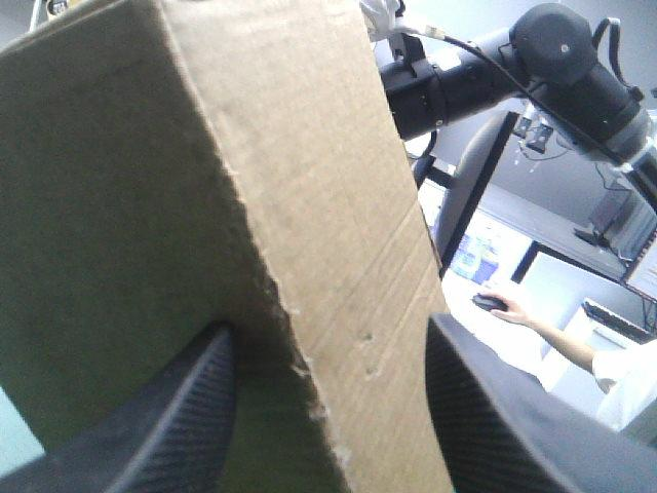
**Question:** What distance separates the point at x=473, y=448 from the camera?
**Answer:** 8.8 cm.

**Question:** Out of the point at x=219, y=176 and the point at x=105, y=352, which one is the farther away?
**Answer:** The point at x=105, y=352.

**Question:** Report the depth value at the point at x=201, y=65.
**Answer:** 10.1 cm.

